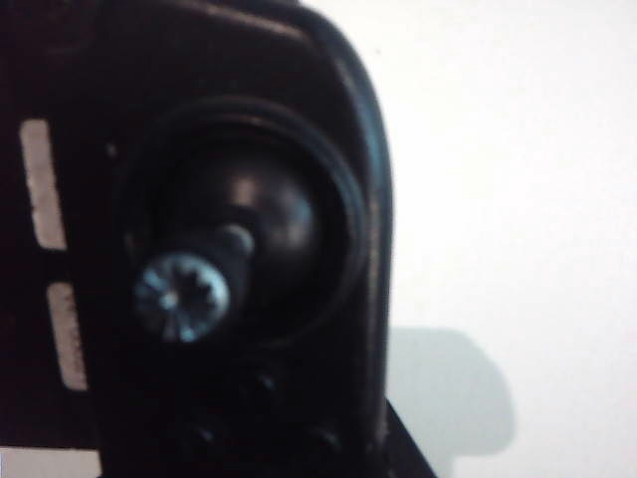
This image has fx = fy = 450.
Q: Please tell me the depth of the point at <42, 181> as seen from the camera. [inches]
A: 2.4 in.
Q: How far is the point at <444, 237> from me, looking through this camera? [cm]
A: 10.3 cm.
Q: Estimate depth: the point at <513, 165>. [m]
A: 0.097 m.
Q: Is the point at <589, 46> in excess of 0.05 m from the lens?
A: Yes.
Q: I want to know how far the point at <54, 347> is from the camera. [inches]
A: 2.9 in.
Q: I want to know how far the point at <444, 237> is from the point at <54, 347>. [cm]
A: 7.9 cm.
